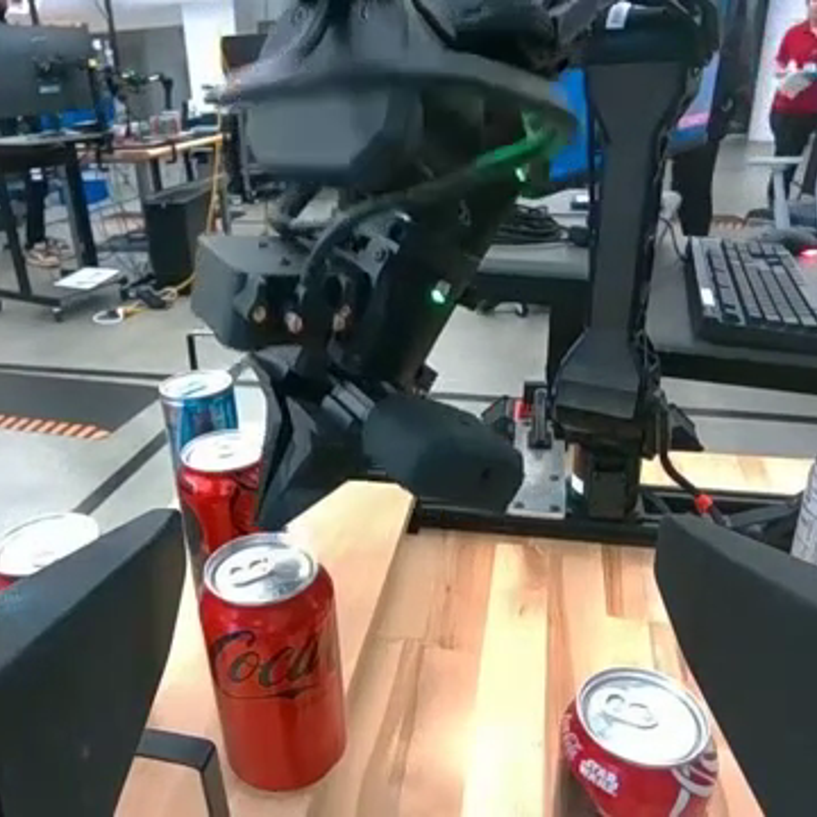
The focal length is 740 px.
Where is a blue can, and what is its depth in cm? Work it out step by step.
Pixel: (196, 393)
Opposite edges: (167, 424), (233, 410)
Apparent size = sqrt((233 - 167)**2 + (424 - 410)**2) = 67 px
Real size ~ 4.7 cm
Distance from the camera = focal length * real size / apparent size = 740 * 4.7 / 67 = 51.9 cm
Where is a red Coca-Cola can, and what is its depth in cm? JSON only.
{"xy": [638, 750], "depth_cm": 29.8}
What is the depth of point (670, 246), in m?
1.250
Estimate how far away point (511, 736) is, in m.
0.453
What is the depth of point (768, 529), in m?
0.598
